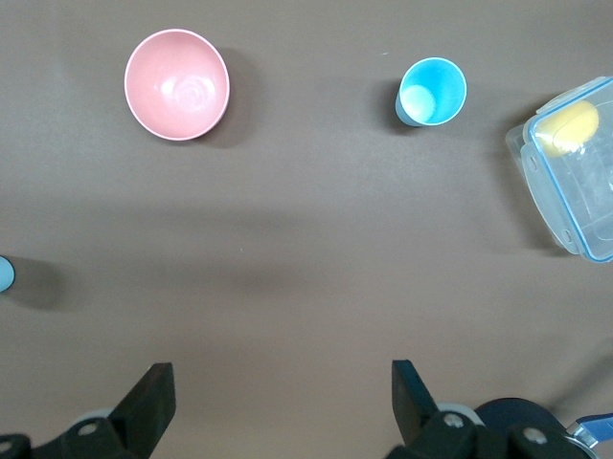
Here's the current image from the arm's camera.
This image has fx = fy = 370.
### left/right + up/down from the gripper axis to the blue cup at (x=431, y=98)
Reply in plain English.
It's 178 mm to the right and 198 mm up in the gripper's frame.

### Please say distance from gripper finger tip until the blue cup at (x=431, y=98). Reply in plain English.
roughly 443 mm

